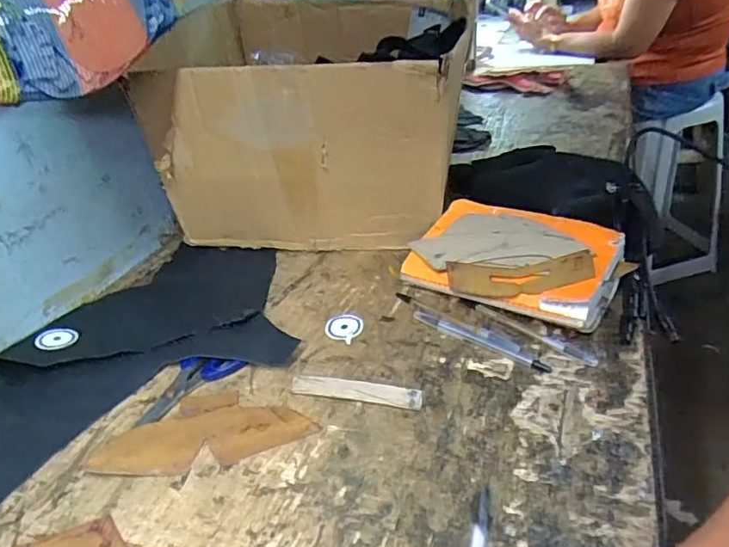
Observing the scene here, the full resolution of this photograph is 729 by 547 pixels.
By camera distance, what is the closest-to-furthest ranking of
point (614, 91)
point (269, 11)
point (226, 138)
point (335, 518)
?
point (335, 518)
point (226, 138)
point (269, 11)
point (614, 91)

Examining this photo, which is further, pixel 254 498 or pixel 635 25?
pixel 635 25

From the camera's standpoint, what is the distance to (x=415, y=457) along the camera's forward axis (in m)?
0.41

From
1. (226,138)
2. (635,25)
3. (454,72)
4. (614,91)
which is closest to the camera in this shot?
(454,72)

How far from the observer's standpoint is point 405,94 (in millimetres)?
534

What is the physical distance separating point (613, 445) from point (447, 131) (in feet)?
1.14

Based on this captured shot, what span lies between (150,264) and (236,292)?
0.18 meters

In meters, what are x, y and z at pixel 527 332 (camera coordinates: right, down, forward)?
(0.157, 0.057, 0.508)

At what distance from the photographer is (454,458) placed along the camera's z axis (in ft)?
1.33

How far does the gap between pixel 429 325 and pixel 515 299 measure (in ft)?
0.29

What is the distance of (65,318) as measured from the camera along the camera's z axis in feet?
2.04

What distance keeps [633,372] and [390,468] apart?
0.23 m

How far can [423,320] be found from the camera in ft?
1.79

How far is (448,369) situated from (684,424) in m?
1.08

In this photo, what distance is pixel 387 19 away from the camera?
31.47 inches

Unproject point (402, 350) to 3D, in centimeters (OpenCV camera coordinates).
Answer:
(3.7, 7.5, 51.5)

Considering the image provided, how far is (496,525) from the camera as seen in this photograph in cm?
35.9

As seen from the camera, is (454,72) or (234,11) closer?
(454,72)

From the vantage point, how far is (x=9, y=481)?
1.435 ft

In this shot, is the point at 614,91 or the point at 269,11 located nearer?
the point at 269,11

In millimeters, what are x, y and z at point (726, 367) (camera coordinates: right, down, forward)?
(973, 253, 1416)

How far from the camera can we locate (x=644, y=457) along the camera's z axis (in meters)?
0.39

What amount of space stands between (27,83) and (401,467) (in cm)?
40.3
